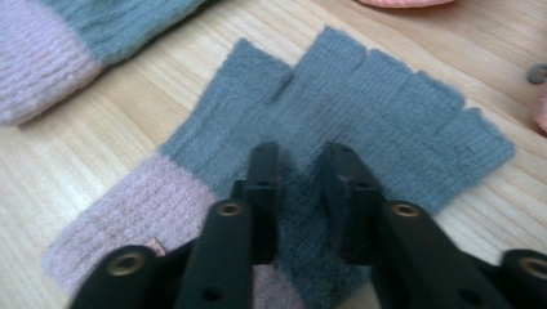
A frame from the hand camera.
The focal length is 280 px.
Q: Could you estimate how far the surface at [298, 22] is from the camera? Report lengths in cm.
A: 14.9
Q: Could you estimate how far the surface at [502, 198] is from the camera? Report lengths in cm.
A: 11.0
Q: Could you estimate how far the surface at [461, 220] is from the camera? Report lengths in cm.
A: 10.8
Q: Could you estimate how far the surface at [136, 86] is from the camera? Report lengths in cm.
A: 14.0
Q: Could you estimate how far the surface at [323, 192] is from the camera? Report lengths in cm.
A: 9.3
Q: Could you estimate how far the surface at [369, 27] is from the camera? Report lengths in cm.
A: 14.5
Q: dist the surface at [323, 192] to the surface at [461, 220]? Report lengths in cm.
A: 6.0
